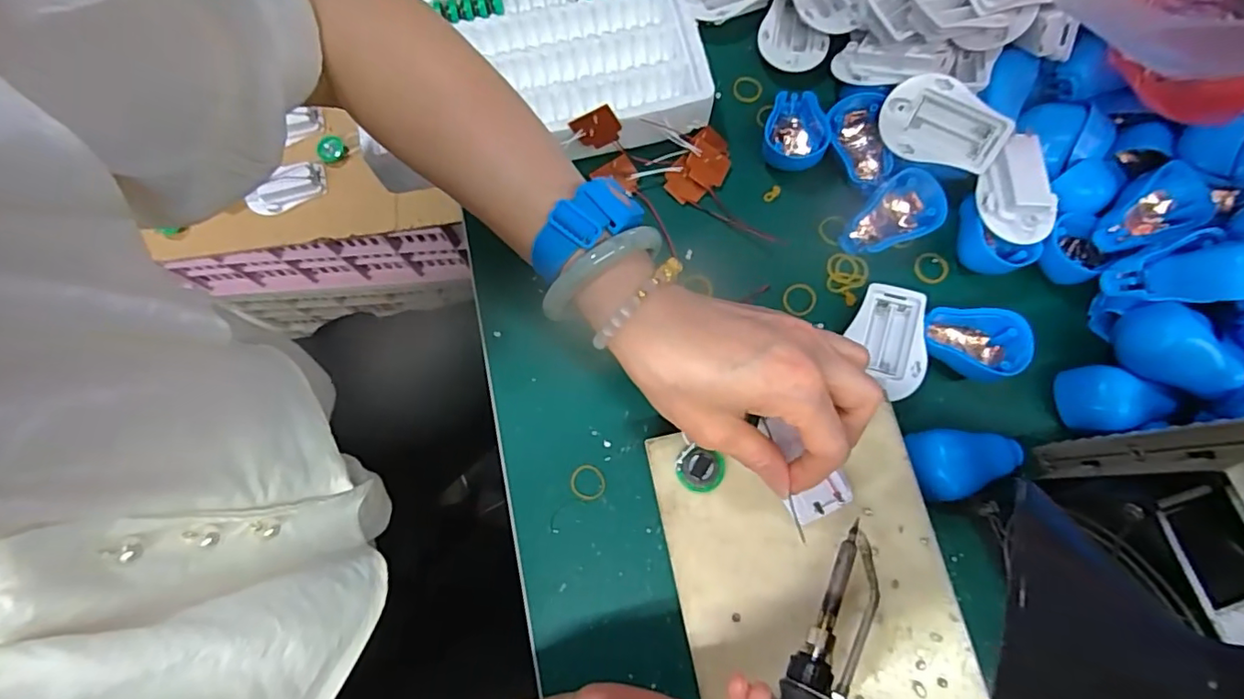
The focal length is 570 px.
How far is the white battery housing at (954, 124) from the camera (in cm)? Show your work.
Opposite edges: (889, 93), (991, 164)
Actual size ≈ 8.6 cm
Size in the image = √((991 - 889)² + (164 - 93)²) = 124 px
Depth = focal length · actual size / size in the image = 570 · 8.6 / 124 = 39.5 cm
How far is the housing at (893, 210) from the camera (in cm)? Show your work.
Opposite edges: (839, 243), (944, 190)
Actual size ≈ 8.3 cm
Size in the image = √((944 - 839)² + (243 - 190)²) = 118 px
Depth = focal length · actual size / size in the image = 570 · 8.3 / 118 = 40.1 cm
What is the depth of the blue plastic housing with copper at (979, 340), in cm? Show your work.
Opposite edges: (925, 343), (1034, 345)
Actual size ≈ 7.3 cm
Size in the image = √((1034 - 925)² + (345 - 343)²) = 109 px
Depth = focal length · actual size / size in the image = 570 · 7.3 / 109 = 38.2 cm
